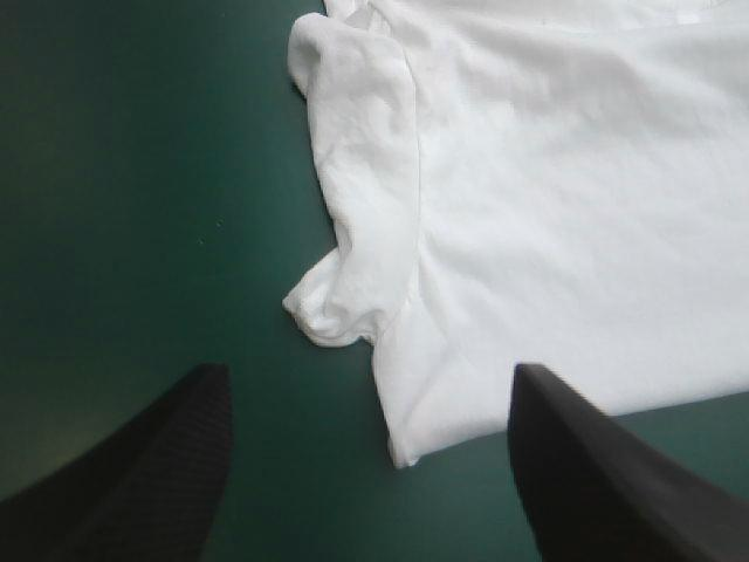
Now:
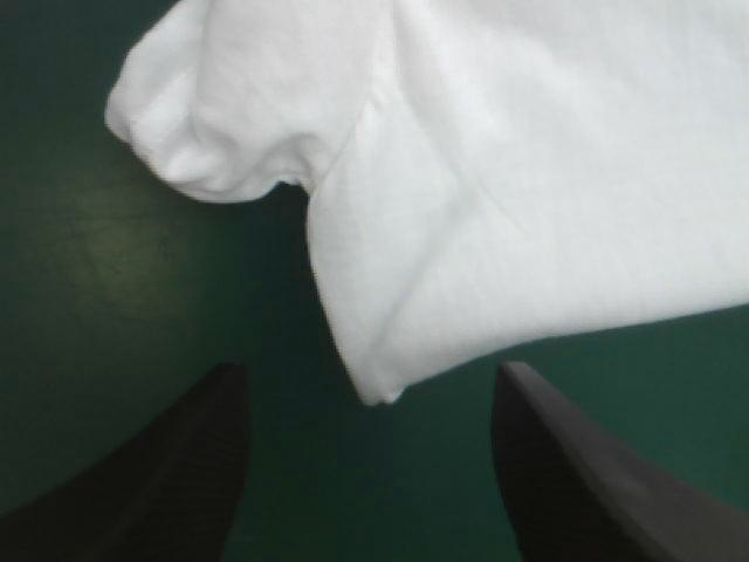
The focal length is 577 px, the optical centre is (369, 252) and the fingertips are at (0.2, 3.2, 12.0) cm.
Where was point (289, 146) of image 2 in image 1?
[370, 316]
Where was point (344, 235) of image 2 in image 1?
[391, 361]
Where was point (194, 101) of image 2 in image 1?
[329, 294]
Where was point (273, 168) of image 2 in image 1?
[359, 327]
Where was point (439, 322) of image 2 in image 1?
[437, 416]
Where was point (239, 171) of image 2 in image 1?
[345, 326]
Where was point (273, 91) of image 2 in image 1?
[366, 290]
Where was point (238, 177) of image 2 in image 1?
[343, 329]
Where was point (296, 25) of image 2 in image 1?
[379, 265]
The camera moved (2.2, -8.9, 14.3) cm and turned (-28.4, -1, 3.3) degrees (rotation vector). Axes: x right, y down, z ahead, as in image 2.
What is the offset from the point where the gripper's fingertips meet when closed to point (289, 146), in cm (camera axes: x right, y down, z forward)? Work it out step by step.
In image 1: (370, 316)
Lens distortion: small
With the camera's turn undone = (370, 316) rotated by (28.4, 1, -3.3) degrees = (376, 18)
Parallax in y = 18 - 146 = -128 px
Pixels from centre = 18 - 252 = -234 px
Depth = (focal length × move down - pixels from centre × move ahead) / parallax = (577 × (-8.9) - (-234) × 14.3) / (-128) = (-5135.3 - (-3346.2)) / (-128) = -1789.1 / (-128) = 14.0 cm
Right of the camera = (x - centre x) × depth / focal length = (289 - 369) × 14.0 / 577 = -1.9 cm
Down from the camera = (y - centre y) × depth / focal length = (146 - 252) × 14.0 / 577 = -2.6 cm
Offset = (right, down, depth) - fingertips = (-1.9, -2.6, 14.0) - (0.2, 3.2, 12.0) = (-2.1, -5.8, 2.0) cm
Between the fingers? no
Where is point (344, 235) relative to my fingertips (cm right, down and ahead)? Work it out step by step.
In image 1: (391, 361)
Lens distortion: small
With the camera's turn undone = (391, 361) rotated by (28.4, 1, -3.3) degrees = (400, 66)
Parallax in y = 66 - 235 = -169 px
Pixels from centre = 66 - 252 = -186 px
Depth = (focal length × move down - pixels from centre × move ahead) / parallax = (577 × (-8.9) - (-186) × 14.3) / (-169) = (-5135.3 - (-2659.8)) / (-169) = -2475.5 / (-169) = 14.6 cm
Right of the camera = (x - centre x) × depth / focal length = (344 - 369) × 14.6 / 577 = -0.6 cm
Down from the camera = (y - centre y) × depth / focal length = (235 - 252) × 14.6 / 577 = -0.4 cm
Offset = (right, down, depth) - fingertips = (-0.6, -0.4, 14.6) - (0.2, 3.2, 12.0) = (-0.8, -3.6, 2.6) cm
Between the fingers? no
